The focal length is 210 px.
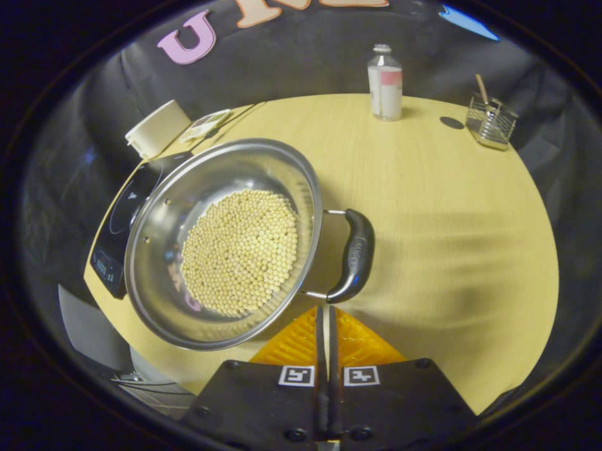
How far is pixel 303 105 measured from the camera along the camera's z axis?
0.450 metres

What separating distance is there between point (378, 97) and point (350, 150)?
0.490 ft

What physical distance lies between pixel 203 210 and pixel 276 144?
0.166 m

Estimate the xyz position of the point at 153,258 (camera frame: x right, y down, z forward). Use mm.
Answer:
(-228, 54, 244)

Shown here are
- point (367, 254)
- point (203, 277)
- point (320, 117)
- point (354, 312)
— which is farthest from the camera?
point (320, 117)

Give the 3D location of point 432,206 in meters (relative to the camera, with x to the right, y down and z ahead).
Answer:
(0.161, -0.028, 0.209)

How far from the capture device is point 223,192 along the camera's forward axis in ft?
0.963

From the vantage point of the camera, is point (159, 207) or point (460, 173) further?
point (159, 207)

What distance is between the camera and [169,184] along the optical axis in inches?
10.43

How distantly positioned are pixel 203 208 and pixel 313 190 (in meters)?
0.210

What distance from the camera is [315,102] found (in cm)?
44.4

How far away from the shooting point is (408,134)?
293 mm

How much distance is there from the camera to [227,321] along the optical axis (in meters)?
0.189

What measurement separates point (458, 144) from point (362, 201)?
244 millimetres

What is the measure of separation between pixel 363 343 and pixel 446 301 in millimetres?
127

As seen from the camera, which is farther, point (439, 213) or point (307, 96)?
point (307, 96)

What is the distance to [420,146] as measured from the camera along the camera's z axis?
270 mm

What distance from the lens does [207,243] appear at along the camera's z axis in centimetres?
26.2

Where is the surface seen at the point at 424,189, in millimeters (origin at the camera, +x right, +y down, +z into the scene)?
(161, -56, 225)

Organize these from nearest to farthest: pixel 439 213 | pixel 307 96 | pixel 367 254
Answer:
pixel 367 254 → pixel 439 213 → pixel 307 96

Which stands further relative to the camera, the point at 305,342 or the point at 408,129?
the point at 408,129

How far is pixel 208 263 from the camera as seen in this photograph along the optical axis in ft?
0.809

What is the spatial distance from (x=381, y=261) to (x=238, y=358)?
204 mm
